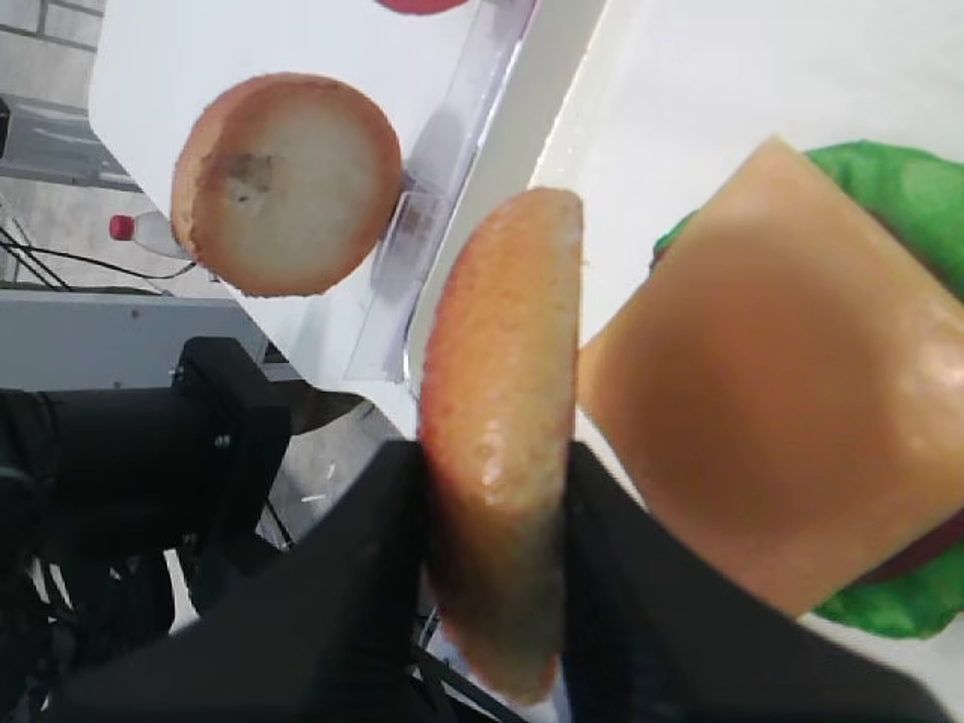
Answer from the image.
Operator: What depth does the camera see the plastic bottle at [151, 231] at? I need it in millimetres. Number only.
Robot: 1027
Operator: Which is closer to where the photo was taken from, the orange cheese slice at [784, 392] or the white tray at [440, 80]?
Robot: orange cheese slice
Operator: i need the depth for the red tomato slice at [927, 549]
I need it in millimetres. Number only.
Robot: 168
